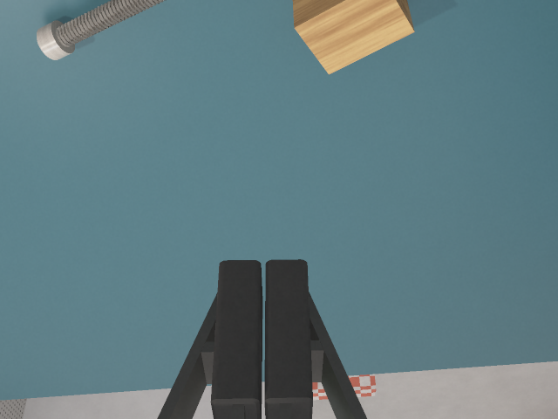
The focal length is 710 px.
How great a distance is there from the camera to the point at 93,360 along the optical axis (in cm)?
56.1

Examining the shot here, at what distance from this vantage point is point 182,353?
1.825 feet

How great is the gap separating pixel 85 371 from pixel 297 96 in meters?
0.332

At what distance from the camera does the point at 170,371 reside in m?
0.578

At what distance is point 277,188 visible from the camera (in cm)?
40.9

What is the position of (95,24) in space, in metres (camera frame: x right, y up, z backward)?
(-0.079, 0.080, -0.307)

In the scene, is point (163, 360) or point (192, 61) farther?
point (163, 360)

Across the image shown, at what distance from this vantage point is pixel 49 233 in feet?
1.434

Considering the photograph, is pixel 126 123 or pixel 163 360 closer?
pixel 126 123

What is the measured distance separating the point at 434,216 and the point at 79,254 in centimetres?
22.5

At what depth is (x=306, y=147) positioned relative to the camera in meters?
0.384

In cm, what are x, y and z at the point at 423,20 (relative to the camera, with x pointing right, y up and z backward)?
(6.6, 8.7, -32.2)

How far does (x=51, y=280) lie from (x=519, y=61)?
0.324 meters

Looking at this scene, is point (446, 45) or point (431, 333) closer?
point (446, 45)

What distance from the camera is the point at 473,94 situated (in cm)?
35.7

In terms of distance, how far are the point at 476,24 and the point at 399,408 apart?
2474 mm

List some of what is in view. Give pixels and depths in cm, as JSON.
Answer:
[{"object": "block", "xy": [350, 28], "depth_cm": 29.5}, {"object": "bolt", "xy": [86, 25], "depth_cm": 30.8}]

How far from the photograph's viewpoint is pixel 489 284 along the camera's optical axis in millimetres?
490
